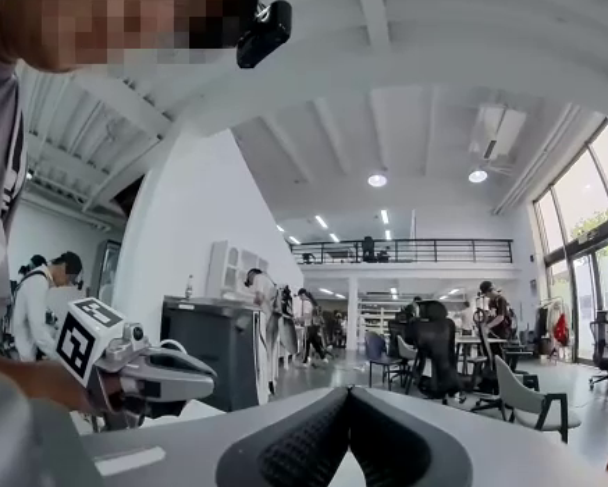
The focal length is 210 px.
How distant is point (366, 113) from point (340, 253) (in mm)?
4455

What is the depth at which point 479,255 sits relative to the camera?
16.761ft

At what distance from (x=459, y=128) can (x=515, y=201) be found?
2755 mm

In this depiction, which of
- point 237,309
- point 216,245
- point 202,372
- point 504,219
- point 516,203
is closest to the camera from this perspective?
point 202,372

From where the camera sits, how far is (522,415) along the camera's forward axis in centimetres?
52.7

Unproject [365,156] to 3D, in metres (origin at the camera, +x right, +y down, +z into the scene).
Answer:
(1.849, -2.841, 6.470)

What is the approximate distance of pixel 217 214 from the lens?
297.7 cm

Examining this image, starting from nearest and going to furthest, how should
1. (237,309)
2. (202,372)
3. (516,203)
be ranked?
(202,372), (237,309), (516,203)

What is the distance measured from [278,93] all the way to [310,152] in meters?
5.630

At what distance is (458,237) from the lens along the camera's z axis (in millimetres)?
5628

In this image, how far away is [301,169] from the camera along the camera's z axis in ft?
22.925

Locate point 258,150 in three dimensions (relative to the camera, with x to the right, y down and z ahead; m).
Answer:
(-1.474, -2.878, 6.595)

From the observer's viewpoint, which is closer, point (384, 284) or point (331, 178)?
point (384, 284)

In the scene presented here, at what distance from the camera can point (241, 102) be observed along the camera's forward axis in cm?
143.0

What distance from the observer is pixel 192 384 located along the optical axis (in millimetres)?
192

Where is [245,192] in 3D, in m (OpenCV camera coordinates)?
(-0.984, -0.856, 3.615)

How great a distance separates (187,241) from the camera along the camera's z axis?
2.387 metres

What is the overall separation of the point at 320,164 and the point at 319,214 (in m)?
1.698

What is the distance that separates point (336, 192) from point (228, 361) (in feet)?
22.581

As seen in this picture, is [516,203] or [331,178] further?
[331,178]

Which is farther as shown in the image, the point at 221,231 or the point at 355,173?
the point at 355,173

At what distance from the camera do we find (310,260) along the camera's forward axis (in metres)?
7.744

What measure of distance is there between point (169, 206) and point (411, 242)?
21.871 feet
